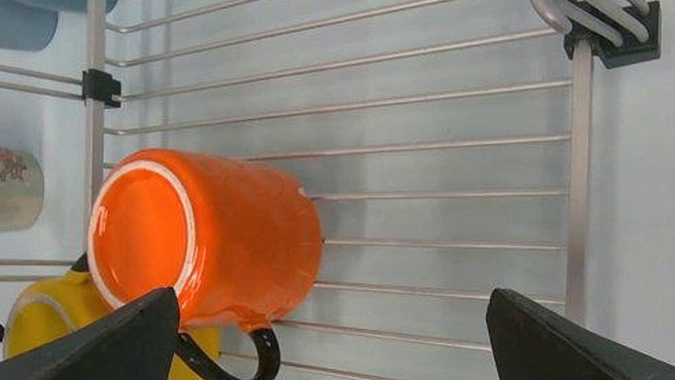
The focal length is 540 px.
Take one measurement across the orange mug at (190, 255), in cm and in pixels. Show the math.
Physical size ≈ 11.1 cm
Opposite edges: (91, 215), (301, 300)
Size in the image = √((301 − 91)² + (300 − 215)²) = 227 px
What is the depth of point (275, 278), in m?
0.261
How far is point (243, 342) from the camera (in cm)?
37.1
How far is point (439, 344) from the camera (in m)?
0.300
